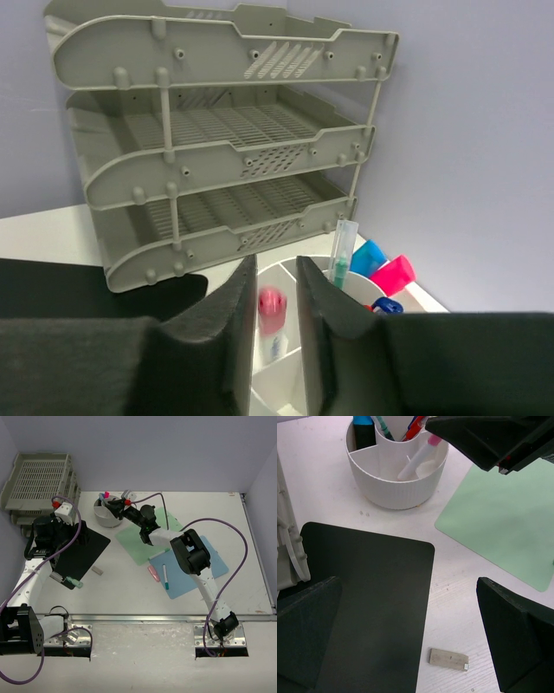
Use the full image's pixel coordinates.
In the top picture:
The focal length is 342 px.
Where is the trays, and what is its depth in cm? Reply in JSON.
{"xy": [225, 165], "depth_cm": 33.7}
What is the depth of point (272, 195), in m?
0.540
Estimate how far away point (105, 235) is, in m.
0.402
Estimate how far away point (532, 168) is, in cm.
28.8
